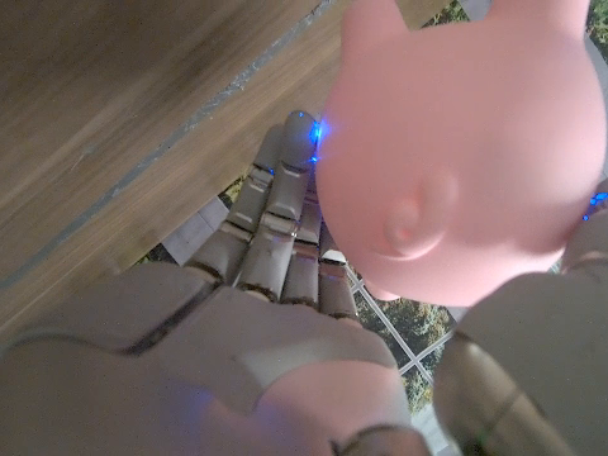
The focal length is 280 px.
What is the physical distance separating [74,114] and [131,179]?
117mm

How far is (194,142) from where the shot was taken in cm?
33.8

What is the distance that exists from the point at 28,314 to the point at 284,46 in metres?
0.499

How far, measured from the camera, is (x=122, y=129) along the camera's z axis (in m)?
0.251

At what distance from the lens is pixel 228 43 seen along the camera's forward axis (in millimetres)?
240

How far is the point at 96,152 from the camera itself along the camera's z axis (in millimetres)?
256

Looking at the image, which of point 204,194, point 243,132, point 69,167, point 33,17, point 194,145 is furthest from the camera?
point 204,194

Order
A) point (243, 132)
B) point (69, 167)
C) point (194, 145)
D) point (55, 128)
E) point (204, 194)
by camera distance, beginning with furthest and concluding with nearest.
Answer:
point (204, 194), point (243, 132), point (194, 145), point (69, 167), point (55, 128)

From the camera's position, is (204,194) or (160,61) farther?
(204,194)

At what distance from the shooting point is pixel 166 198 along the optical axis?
1.389 feet

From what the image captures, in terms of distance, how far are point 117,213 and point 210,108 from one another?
0.171 meters

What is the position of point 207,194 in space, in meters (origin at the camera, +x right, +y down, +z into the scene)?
(-0.162, -0.053, 0.524)

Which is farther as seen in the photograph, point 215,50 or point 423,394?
point 423,394

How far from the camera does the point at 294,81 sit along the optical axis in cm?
36.5

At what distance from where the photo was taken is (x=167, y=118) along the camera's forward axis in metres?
0.274

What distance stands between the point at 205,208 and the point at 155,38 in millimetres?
401

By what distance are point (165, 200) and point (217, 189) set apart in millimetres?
115

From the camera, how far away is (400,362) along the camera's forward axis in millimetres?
573

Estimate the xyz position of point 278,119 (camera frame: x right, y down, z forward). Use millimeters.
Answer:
(-34, -147, 434)

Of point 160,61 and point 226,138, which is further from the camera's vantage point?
point 226,138

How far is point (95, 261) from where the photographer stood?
18.11 inches

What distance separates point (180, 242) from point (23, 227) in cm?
31.9

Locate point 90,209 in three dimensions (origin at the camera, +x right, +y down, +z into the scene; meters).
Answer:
(-0.212, -0.016, 0.326)
